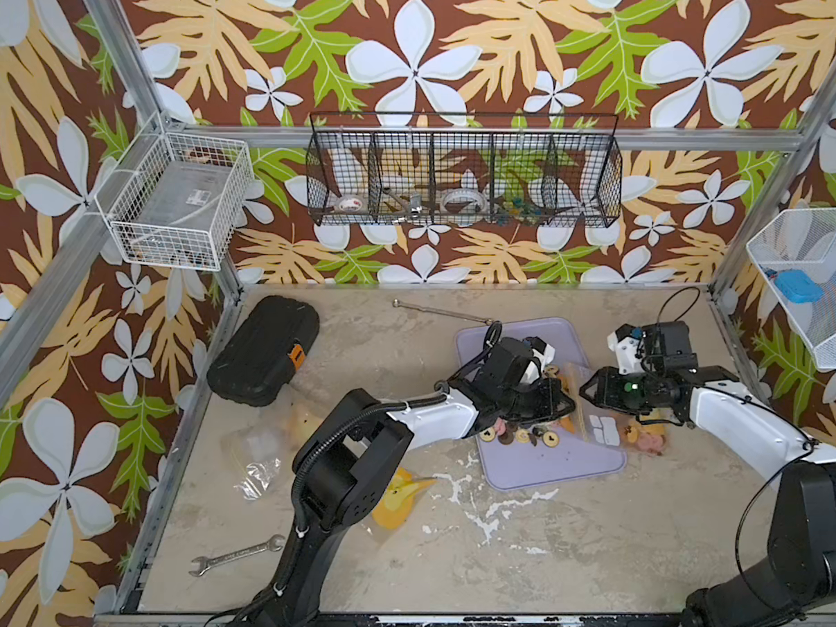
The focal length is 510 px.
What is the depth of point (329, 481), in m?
0.547
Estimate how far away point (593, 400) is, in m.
0.843
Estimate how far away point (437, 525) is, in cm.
87.4
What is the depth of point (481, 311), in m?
1.202
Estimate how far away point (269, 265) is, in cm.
122.2
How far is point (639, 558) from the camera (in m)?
0.843
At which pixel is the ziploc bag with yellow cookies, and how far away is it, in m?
(248, 449), 0.926 m
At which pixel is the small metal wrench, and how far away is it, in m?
(206, 562), 0.827 m
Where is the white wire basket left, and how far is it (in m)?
(175, 200), 0.870 m
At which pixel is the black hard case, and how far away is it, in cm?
(269, 345), 103.8 cm
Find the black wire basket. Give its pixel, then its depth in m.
(536, 170), 0.988 m
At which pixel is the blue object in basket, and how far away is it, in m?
(796, 285), 0.865 m
